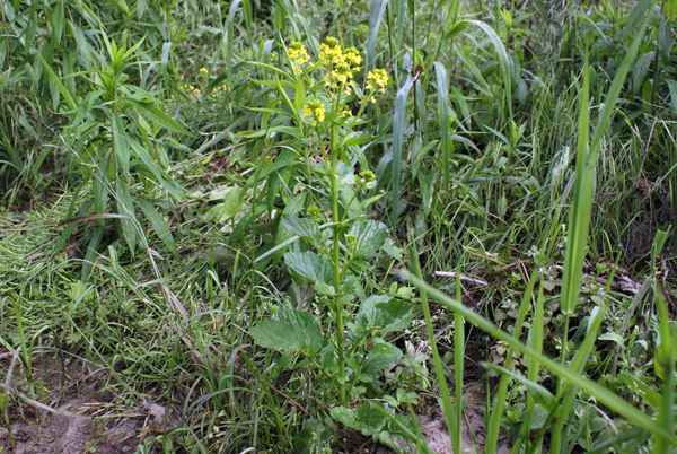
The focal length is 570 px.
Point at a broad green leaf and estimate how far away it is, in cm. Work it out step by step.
Location: (290, 332)
Opposite edges: (251, 329), (326, 338)
Size in pixels = √((326 - 251)² + (338 - 329)²) = 76 px
Real size ≈ 10.4 cm
Depth = focal length · real size / size in pixels = 570 · 10.4 / 76 = 78.0 cm
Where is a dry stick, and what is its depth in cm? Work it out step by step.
Location: (173, 304)
Opposite edges: (147, 247), (200, 361)
Size in pixels = √((200 - 147)² + (361 - 247)²) = 126 px
Real size ≈ 20.7 cm
Depth = focal length · real size / size in pixels = 570 · 20.7 / 126 = 93.6 cm
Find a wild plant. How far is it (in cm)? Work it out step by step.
Location: (331, 230)
Opposite edges: (321, 47), (348, 424)
Size in pixels = √((348 - 321)² + (424 - 47)²) = 378 px
Real size ≈ 53.9 cm
Depth = focal length · real size / size in pixels = 570 · 53.9 / 378 = 81.3 cm
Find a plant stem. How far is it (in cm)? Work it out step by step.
Location: (336, 263)
Opposite edges: (334, 125), (341, 403)
Size in pixels = √((341 - 334)² + (403 - 125)²) = 278 px
Real size ≈ 38.7 cm
Depth = focal length · real size / size in pixels = 570 · 38.7 / 278 = 79.3 cm
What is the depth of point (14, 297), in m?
1.072
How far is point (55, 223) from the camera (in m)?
1.246
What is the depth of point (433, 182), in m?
1.170
